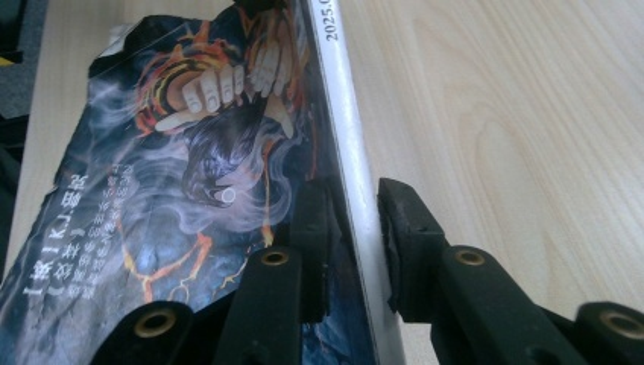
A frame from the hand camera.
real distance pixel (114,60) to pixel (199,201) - 10.9 centimetres
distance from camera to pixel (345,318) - 8.9 centimetres
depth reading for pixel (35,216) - 16.3 centimetres
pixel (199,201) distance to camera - 16.3 centimetres
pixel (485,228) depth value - 16.6 centimetres
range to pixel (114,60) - 19.6 centimetres
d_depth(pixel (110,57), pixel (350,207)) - 11.6 centimetres
